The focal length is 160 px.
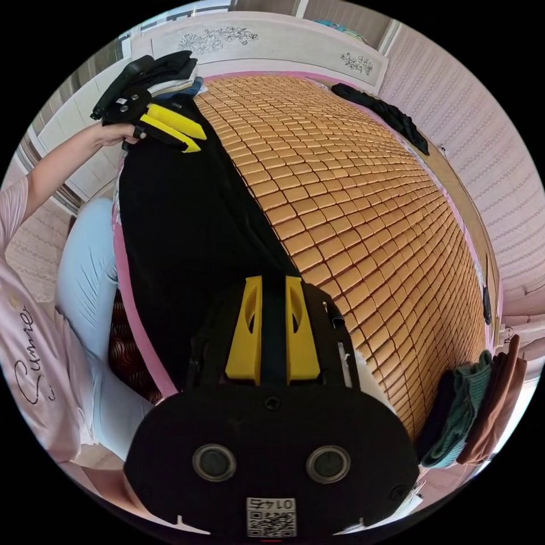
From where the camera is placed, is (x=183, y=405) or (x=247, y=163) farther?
(x=247, y=163)

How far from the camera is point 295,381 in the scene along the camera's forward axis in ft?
0.19

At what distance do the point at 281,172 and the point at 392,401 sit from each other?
1.354 ft

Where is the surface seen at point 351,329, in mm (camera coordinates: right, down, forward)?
(102, 67, 188)

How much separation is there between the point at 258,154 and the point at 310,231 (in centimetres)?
17.6

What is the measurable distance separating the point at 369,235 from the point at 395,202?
5.60 inches

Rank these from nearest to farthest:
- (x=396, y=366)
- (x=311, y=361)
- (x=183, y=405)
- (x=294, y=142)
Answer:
(x=183, y=405) → (x=311, y=361) → (x=396, y=366) → (x=294, y=142)

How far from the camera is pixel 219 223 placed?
6.91 inches

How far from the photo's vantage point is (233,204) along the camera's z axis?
0.604 feet

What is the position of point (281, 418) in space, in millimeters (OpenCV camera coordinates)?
(2, 44, 39)

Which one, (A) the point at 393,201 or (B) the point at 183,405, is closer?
(B) the point at 183,405

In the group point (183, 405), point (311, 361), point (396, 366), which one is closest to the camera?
point (183, 405)

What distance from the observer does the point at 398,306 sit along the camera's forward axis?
20.7 centimetres

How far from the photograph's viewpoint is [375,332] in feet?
0.63

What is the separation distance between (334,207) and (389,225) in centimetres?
12.3

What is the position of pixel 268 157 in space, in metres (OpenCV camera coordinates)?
(-0.010, -0.213, 0.235)

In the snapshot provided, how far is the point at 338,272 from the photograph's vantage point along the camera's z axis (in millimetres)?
206

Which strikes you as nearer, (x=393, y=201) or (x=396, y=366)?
(x=396, y=366)

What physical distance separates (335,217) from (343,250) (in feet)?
0.18

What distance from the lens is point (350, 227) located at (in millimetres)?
227

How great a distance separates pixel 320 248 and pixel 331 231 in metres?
0.04

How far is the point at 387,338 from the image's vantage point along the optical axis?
19.2 cm

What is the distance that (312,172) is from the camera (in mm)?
242
